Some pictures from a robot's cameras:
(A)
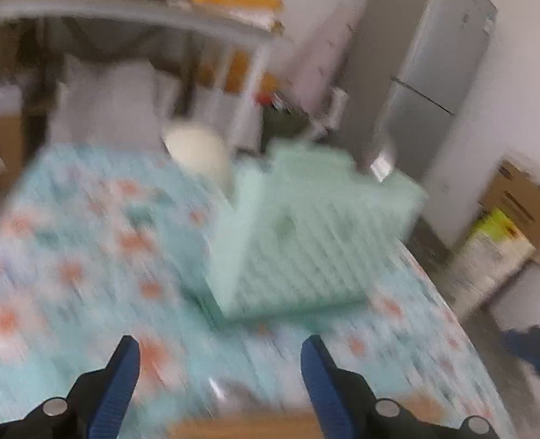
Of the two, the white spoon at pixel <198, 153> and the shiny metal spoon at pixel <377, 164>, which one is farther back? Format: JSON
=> {"value": "shiny metal spoon"}
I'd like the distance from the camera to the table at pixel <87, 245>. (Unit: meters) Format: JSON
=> {"value_m": 0.268}
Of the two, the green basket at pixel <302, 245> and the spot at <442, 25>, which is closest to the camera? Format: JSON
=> {"value": "green basket at pixel <302, 245>"}
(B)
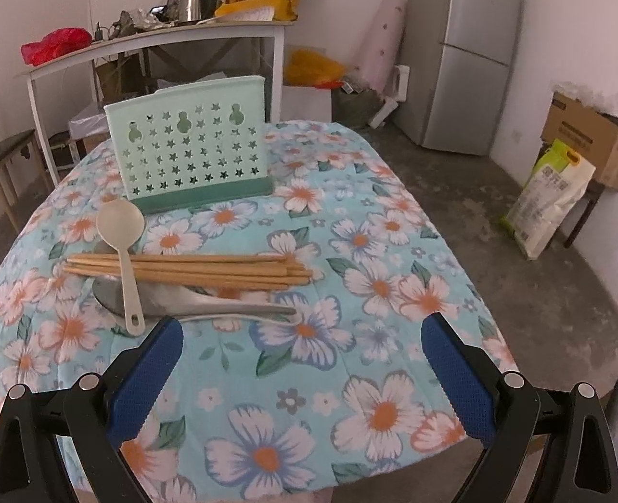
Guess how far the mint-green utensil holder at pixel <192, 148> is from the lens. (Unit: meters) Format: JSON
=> {"value_m": 0.299}
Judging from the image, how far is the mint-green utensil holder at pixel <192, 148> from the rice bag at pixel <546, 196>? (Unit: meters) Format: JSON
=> {"value_m": 1.319}
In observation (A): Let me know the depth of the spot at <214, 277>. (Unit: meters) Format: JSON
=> {"value_m": 0.264}
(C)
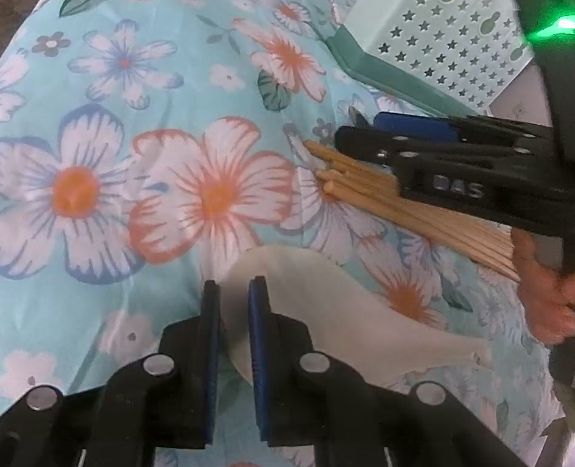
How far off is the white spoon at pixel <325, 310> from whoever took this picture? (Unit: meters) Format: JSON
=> {"value_m": 0.140}
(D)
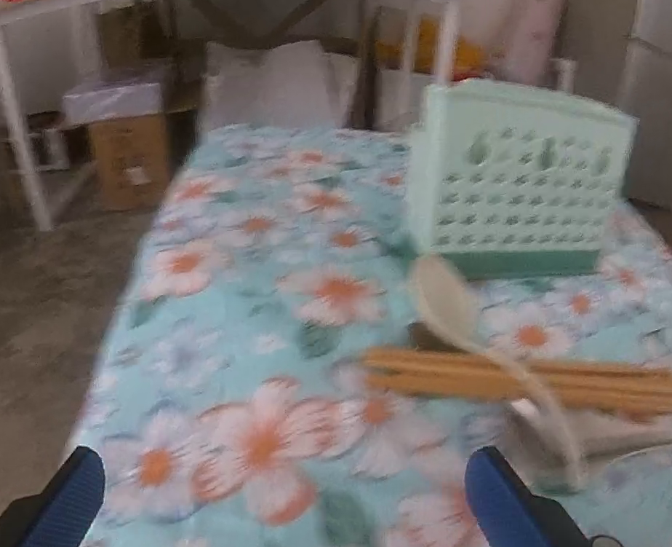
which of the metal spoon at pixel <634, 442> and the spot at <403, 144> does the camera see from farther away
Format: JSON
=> {"value": "spot at <403, 144>"}
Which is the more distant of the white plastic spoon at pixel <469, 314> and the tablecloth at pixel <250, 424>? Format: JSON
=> {"value": "white plastic spoon"}
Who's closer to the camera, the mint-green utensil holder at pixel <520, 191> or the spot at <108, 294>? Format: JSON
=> {"value": "mint-green utensil holder at pixel <520, 191>"}
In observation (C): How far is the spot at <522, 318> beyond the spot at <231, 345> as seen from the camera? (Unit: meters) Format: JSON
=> {"value_m": 0.145}
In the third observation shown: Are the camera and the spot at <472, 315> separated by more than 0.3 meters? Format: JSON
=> {"value": false}
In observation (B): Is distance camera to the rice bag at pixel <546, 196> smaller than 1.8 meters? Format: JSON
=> {"value": true}
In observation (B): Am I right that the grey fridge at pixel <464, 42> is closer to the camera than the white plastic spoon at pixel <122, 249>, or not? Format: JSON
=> {"value": false}
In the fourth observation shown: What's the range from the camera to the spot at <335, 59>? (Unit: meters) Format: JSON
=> {"value_m": 1.418}
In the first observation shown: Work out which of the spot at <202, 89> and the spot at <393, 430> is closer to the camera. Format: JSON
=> {"value": "spot at <393, 430>"}
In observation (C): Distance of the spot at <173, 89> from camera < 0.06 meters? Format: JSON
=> {"value": false}
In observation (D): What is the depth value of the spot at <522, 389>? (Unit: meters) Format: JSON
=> {"value_m": 0.246}
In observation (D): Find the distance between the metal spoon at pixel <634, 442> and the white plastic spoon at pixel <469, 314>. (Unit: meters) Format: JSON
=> {"value_m": 0.142}
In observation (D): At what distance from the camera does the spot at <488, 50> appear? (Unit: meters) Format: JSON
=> {"value_m": 1.941}
